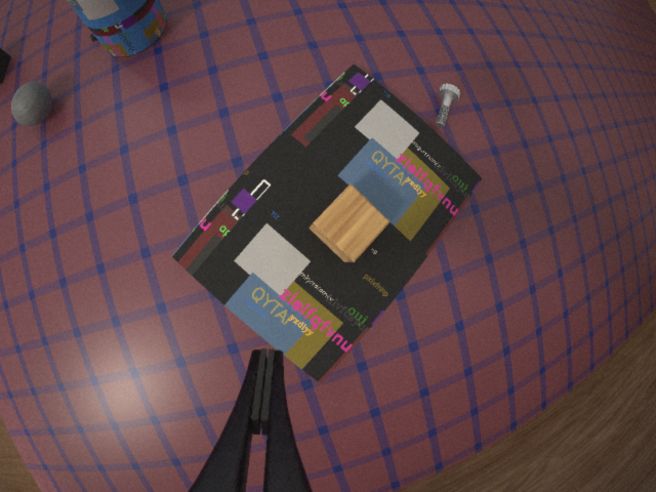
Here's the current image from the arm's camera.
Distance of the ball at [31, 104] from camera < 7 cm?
No.
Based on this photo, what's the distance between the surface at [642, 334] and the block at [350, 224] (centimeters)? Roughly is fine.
58 cm.
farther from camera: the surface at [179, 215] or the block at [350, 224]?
The surface at [179, 215].
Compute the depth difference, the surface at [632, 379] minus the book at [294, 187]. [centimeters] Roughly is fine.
6 cm.
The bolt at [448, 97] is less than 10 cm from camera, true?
No.
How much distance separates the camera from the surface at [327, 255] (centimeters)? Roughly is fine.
22 cm.
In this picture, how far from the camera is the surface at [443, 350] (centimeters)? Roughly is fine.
24 cm.
